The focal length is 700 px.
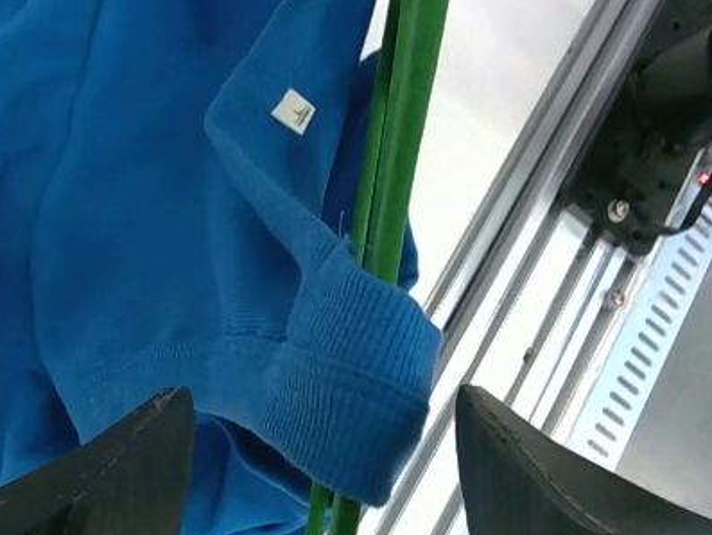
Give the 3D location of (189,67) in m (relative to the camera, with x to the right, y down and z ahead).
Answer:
(-0.079, -0.094, 0.334)

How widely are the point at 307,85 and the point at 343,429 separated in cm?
14.0

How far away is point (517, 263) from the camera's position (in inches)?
16.55

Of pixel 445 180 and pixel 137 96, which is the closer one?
pixel 137 96

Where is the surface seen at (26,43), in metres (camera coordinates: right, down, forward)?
(-0.143, -0.096, 0.300)

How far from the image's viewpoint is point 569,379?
421mm

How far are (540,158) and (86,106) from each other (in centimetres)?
26.4

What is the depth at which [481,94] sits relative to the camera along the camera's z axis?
16.76 inches

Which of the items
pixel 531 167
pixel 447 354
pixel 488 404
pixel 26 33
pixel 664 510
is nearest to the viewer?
pixel 664 510

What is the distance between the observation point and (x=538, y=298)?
0.422 meters

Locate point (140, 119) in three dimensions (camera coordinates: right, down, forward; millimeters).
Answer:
(-99, -68, 322)

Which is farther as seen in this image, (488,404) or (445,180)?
(445,180)

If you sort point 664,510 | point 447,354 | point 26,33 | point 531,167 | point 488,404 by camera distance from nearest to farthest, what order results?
point 664,510 → point 488,404 → point 26,33 → point 447,354 → point 531,167

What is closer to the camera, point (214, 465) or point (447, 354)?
point (214, 465)

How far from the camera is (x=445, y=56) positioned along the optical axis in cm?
42.0

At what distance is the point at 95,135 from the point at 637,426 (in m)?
0.350

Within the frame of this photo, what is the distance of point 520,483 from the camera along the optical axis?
0.320 ft

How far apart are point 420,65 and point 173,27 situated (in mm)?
219

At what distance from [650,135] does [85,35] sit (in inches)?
13.10

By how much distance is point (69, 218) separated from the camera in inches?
11.90

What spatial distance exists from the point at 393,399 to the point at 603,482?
0.155ft

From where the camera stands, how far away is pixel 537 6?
450mm

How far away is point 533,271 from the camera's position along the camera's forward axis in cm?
42.3
